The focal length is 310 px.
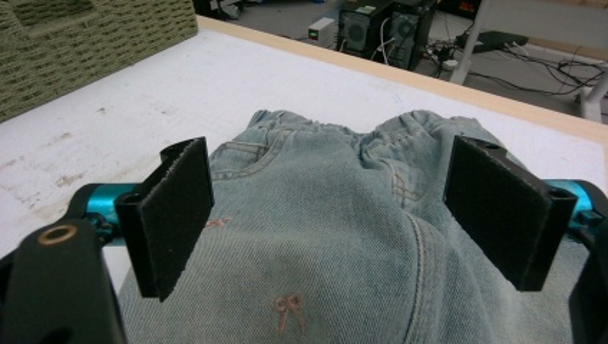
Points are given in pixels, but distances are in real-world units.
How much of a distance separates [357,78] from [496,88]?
1.609 m

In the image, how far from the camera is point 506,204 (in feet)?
0.269

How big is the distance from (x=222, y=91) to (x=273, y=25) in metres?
2.169

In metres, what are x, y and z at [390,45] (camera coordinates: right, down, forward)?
(0.448, -0.653, 1.603)

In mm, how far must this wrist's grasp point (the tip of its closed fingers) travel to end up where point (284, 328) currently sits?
60

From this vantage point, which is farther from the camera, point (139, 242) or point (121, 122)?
point (121, 122)

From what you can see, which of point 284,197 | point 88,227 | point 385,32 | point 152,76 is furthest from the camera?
point 385,32

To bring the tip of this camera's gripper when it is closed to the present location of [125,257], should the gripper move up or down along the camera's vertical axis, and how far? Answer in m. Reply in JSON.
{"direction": "down", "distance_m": 0.056}

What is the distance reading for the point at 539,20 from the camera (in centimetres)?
135.7

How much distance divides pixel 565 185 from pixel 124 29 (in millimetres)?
492

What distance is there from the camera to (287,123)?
10.56 inches

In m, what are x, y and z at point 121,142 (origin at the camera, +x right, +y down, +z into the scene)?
(-0.187, -0.030, 0.317)

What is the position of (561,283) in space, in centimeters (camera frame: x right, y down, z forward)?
(17.1, 7.4, 20.5)

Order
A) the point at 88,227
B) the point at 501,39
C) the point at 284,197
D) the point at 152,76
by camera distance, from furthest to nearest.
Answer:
the point at 501,39
the point at 152,76
the point at 284,197
the point at 88,227

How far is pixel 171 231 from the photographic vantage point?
0.260 ft

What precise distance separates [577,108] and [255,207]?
75.55 inches

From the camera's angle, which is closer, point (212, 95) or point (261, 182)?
point (261, 182)

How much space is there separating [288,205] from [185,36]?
0.430 meters

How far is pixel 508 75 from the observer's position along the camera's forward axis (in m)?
1.758

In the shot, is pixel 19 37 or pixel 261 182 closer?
pixel 261 182

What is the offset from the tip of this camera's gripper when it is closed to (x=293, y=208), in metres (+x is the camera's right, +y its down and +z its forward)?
(-0.015, 0.015, 0.071)

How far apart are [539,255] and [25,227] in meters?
0.326

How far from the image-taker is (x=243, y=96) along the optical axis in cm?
38.0

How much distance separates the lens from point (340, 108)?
0.361 m

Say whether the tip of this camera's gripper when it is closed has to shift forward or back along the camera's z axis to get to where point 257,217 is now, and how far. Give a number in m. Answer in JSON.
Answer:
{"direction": "forward", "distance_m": 0.074}

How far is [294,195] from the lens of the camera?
0.619 ft

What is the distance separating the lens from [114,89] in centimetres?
39.1
